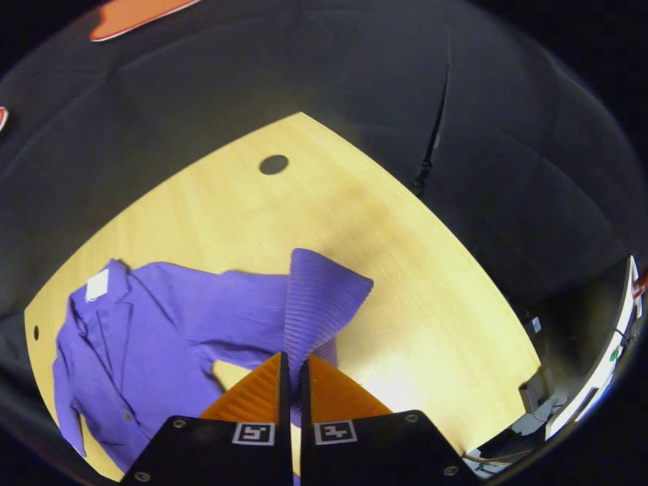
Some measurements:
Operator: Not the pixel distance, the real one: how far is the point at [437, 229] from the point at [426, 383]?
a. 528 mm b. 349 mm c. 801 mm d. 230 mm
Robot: d
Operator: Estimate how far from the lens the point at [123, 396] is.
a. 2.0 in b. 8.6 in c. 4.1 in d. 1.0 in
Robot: b
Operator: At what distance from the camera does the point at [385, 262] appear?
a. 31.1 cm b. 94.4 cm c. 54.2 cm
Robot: a
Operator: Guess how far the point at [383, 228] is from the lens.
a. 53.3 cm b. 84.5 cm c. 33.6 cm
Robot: c
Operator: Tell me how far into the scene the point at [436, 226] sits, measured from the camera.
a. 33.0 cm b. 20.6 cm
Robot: a
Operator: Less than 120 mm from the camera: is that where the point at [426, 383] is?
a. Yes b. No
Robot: b
